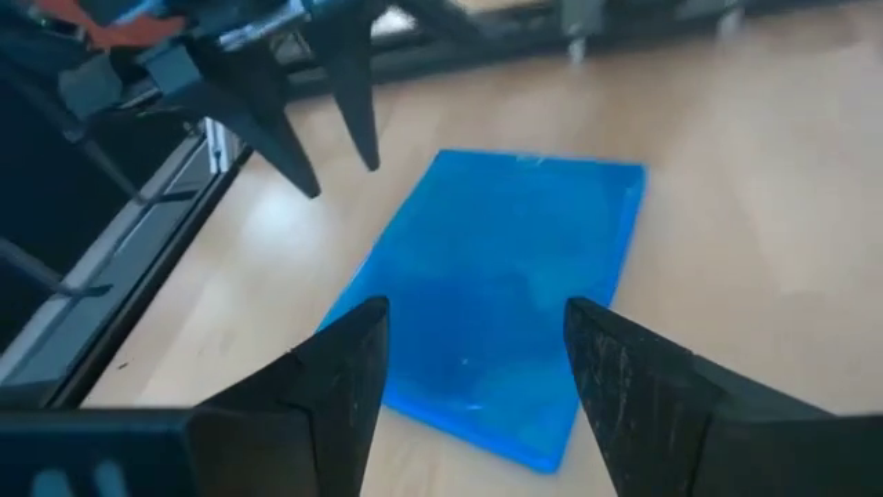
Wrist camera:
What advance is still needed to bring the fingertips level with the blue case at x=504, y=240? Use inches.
5.2 in
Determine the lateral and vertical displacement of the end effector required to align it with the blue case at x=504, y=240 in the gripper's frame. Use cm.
right 2.5 cm and down 2.7 cm
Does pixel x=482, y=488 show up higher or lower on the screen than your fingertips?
lower
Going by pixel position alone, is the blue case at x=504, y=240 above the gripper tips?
yes
